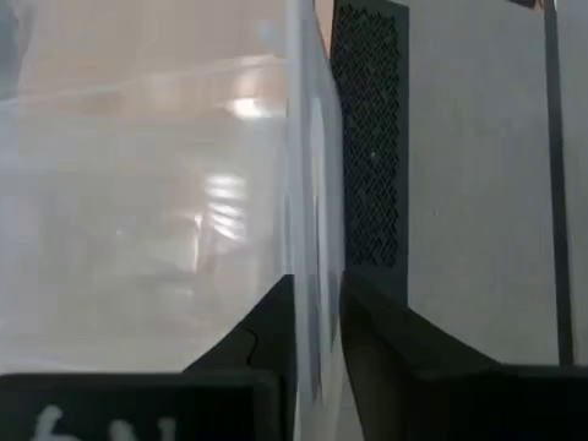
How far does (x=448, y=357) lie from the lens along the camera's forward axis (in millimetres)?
64

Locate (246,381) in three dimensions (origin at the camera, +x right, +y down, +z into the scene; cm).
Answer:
(-0.4, 1.4, 3.4)

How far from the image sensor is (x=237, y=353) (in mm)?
62

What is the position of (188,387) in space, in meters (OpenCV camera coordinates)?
(-0.009, 0.014, 0.033)

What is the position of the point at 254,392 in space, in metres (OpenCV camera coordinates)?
(-0.003, 0.015, 0.034)

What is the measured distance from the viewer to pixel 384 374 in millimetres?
71

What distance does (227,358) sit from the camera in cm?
6.1

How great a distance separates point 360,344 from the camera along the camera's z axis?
83 millimetres

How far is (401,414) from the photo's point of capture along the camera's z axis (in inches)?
2.53

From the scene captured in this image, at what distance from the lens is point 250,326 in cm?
7.2

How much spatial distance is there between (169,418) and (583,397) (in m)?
0.037

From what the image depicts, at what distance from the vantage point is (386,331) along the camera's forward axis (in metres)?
0.072

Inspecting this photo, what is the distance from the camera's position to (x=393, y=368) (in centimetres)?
6.7
